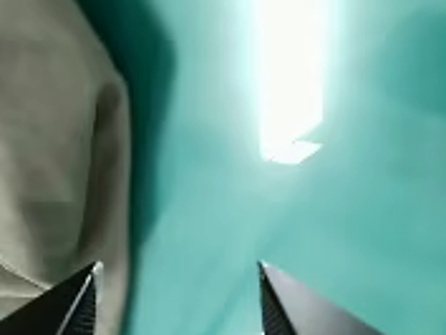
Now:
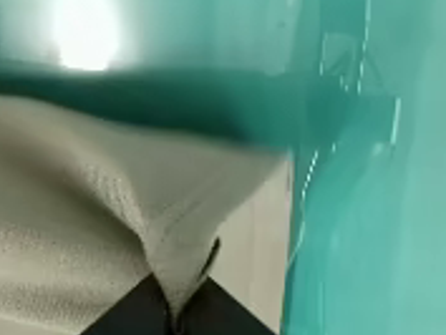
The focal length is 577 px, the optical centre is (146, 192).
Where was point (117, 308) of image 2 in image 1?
on the gripper
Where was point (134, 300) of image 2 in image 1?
on the gripper
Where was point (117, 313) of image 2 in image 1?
on the gripper
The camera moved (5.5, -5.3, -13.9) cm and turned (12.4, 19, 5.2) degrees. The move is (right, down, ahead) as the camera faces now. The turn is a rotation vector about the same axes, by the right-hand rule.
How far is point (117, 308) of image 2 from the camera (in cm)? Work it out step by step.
Same point in image 1: it moves with the camera, so can't triangulate
Estimated depth ≈ 13.3 cm
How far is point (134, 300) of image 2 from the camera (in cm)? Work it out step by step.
Same point in image 1: it moves with the camera, so can't triangulate
Estimated depth ≈ 13.7 cm
